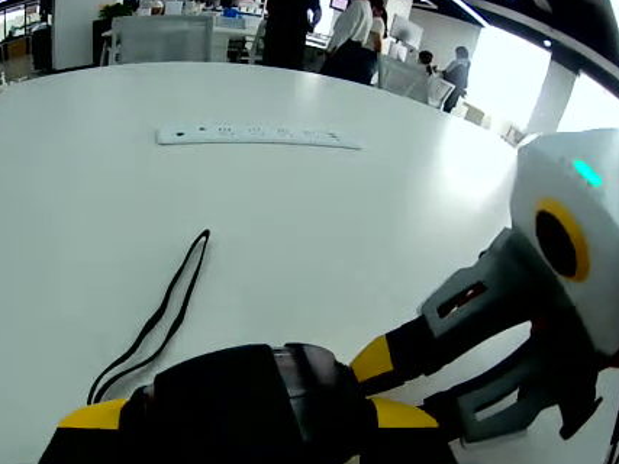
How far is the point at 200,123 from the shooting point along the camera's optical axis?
370mm

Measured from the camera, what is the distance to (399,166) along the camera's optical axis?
16.15 inches

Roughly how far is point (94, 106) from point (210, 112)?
206 millimetres

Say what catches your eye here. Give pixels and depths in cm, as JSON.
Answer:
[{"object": "black tape measure", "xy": [244, 442], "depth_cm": 6.1}]

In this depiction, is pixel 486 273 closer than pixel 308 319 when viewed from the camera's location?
Yes

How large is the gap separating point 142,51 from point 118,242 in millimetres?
1388

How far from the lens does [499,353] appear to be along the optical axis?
204 mm

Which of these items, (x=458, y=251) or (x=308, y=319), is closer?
(x=308, y=319)

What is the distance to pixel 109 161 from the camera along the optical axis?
0.266m

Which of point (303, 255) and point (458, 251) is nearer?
point (303, 255)

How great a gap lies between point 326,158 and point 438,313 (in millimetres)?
260

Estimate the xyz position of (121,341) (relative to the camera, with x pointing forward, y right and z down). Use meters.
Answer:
(0.139, -0.105, 0.061)

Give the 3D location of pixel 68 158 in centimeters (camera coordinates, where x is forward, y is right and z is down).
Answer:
(25.7, -26.5, -9.2)

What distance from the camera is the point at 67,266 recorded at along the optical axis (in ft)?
0.533

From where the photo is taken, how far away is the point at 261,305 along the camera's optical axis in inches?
7.30

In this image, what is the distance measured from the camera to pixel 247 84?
1.851ft

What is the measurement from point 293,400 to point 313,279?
0.464ft

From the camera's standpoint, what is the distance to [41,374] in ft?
0.342
